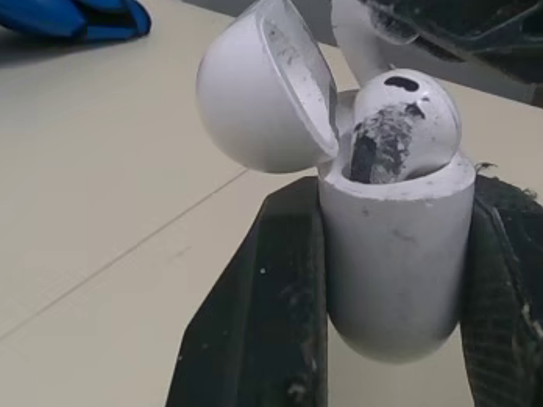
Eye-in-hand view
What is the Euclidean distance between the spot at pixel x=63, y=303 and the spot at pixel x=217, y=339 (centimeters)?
23.4 centimeters
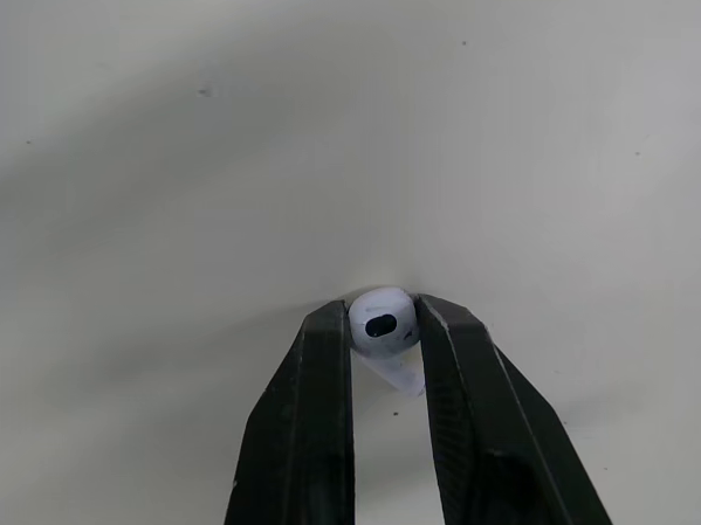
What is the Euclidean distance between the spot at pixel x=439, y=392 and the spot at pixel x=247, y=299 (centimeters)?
4.7 centimeters
